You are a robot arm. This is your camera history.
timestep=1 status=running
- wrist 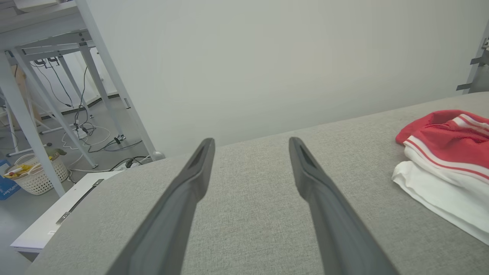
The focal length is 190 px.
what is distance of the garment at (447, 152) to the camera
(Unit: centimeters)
~24 centimeters
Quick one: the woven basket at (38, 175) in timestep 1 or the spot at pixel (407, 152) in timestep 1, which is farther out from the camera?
The woven basket at (38, 175) in timestep 1
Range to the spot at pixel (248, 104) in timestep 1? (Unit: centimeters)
~61 centimeters
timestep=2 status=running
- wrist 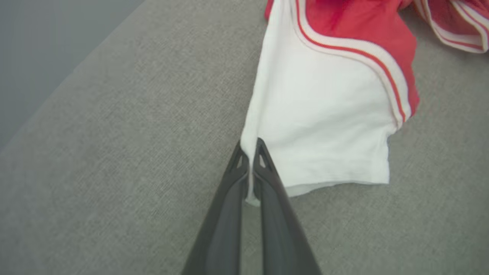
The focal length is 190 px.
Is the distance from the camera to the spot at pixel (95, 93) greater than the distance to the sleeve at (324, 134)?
Yes
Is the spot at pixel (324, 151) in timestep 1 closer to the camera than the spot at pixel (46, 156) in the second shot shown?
No
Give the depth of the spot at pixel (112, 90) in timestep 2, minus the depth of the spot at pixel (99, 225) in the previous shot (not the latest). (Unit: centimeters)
-10 centimeters
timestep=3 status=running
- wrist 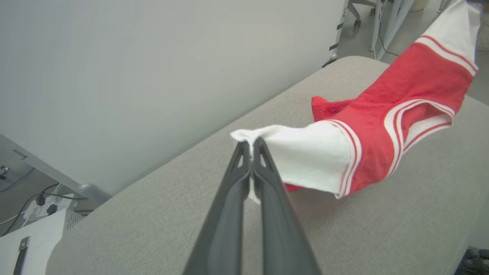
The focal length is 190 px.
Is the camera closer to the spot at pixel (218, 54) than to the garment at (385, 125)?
No
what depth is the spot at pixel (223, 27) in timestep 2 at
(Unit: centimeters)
~19 centimeters
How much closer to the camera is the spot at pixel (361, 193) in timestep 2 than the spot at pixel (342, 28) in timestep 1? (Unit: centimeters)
37 centimeters
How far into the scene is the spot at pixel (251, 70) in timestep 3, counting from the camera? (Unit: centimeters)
~70 centimeters
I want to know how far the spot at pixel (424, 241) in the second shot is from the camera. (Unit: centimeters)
~14 centimeters
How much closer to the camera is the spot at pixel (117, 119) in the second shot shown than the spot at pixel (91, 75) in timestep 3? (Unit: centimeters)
26 centimeters
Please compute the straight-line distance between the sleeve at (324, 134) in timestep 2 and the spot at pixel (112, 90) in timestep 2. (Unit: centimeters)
~20 centimeters
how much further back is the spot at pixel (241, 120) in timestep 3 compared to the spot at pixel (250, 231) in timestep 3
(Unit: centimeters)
~22 centimeters
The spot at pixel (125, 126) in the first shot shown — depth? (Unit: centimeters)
~168 centimeters
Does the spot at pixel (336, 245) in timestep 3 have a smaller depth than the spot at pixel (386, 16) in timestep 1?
Yes
